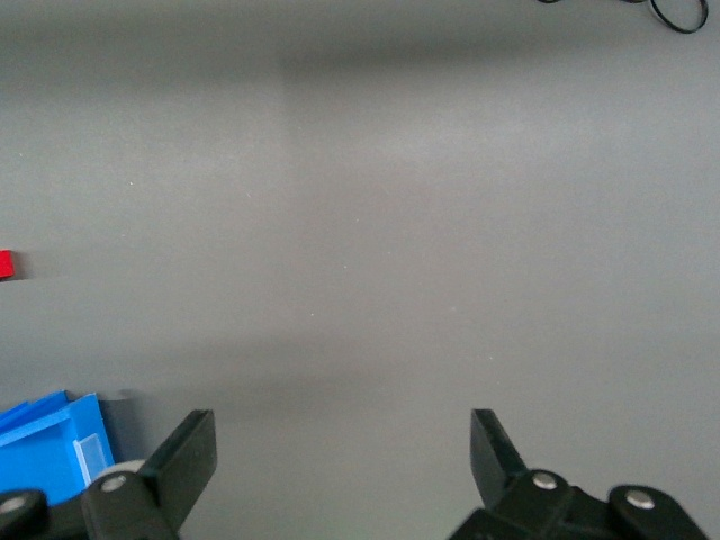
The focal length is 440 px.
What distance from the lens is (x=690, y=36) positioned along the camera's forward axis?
53.0 centimetres

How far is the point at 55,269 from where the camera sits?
588mm

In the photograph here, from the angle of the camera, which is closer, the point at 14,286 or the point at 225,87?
the point at 225,87

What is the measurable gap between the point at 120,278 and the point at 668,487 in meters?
0.829

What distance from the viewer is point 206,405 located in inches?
24.23

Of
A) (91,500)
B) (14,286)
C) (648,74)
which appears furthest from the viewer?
(14,286)

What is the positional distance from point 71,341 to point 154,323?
0.124m

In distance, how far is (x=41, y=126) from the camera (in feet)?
1.833

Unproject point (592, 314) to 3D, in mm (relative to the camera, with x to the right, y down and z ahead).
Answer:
(310, 58, 585)

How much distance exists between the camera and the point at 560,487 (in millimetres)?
101

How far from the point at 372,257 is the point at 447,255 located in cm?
9.8

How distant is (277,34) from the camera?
0.537 metres

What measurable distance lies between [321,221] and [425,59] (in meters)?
0.241

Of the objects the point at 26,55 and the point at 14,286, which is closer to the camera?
the point at 26,55

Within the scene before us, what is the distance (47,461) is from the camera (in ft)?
2.062

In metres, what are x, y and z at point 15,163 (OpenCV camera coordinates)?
(-0.457, -0.142, 0.567)

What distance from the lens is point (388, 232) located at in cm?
57.2

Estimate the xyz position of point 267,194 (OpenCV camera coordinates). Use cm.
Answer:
(-12.5, -10.1, 56.7)

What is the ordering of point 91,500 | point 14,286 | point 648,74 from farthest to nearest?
point 14,286 > point 648,74 > point 91,500

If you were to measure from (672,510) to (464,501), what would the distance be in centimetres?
61.6

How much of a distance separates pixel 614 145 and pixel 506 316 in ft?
0.846

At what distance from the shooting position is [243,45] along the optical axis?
1.770 feet
